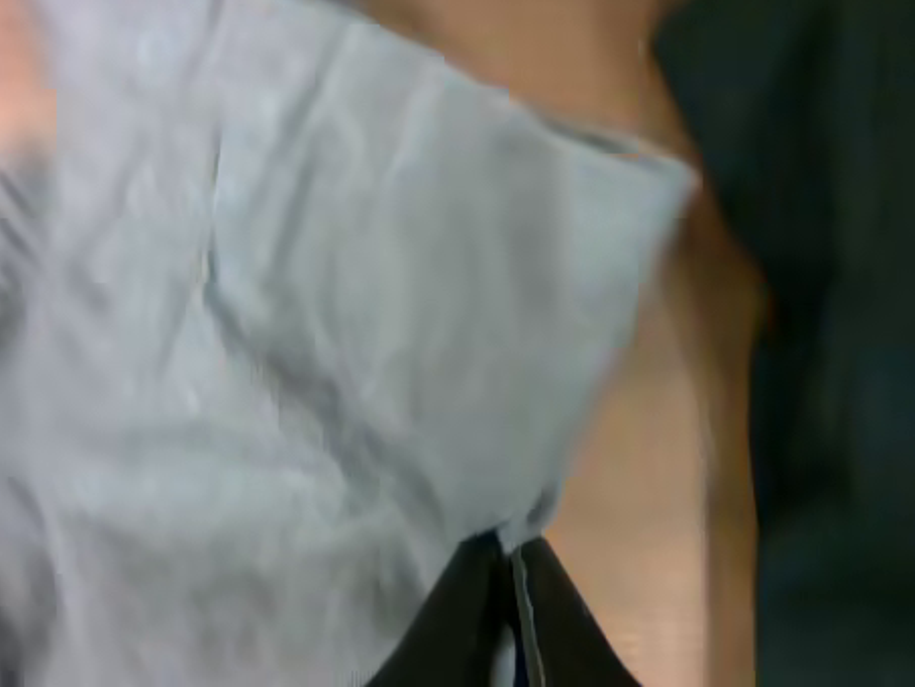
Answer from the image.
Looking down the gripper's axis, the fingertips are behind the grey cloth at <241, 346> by 15.0 cm.
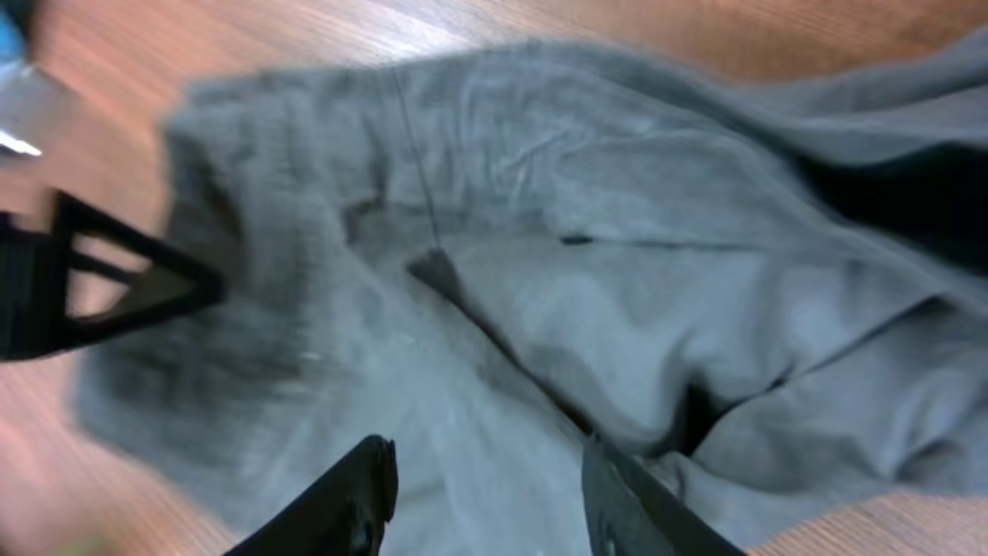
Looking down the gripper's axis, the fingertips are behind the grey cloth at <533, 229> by 15.5 cm.
